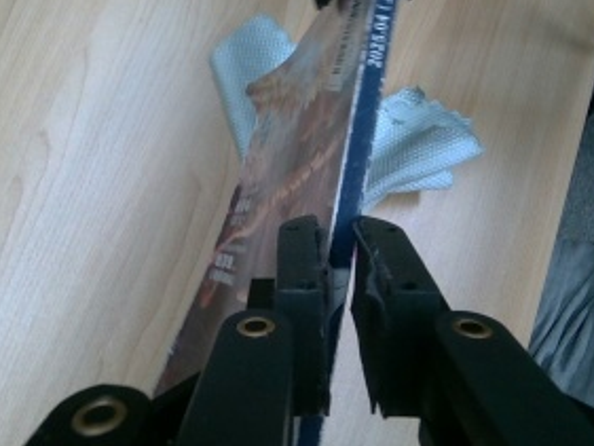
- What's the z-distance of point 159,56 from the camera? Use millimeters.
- 318 mm
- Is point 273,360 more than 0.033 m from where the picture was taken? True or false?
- True
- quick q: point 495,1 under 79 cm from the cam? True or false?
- True
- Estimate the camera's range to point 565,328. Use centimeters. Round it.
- 39 cm
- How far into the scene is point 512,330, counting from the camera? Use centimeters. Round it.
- 33 cm
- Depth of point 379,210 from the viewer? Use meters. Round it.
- 0.33 m
